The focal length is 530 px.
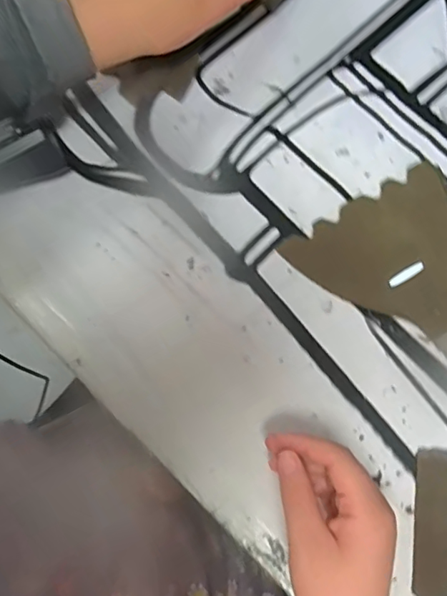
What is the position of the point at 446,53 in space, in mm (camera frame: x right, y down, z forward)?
(190, -202, 474)

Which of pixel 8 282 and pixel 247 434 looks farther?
pixel 8 282

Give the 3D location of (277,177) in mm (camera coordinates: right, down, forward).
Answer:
(45, -93, 445)

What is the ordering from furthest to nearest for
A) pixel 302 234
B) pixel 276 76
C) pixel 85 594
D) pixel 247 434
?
pixel 276 76
pixel 302 234
pixel 247 434
pixel 85 594

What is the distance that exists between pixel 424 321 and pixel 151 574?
0.848ft

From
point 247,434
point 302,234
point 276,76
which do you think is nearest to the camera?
point 247,434

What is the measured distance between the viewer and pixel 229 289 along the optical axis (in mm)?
416

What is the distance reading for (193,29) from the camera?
0.43 m

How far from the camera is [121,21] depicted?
0.41 metres

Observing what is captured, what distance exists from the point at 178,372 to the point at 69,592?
0.18 meters

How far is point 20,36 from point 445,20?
340 mm

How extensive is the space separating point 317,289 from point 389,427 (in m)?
0.12

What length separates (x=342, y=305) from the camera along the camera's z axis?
0.40 metres

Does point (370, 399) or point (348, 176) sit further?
point (348, 176)

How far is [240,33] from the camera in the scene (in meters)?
0.51

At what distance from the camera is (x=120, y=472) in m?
0.35

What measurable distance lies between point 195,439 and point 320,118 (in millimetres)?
281

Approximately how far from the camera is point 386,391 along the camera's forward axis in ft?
1.24

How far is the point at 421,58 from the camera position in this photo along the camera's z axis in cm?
47.5

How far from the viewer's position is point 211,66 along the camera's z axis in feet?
1.62

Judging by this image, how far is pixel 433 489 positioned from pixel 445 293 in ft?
0.48

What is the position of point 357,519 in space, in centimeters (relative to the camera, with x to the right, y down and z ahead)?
(7.7, 12.6, 28.3)

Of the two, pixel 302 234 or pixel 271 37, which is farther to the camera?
pixel 271 37
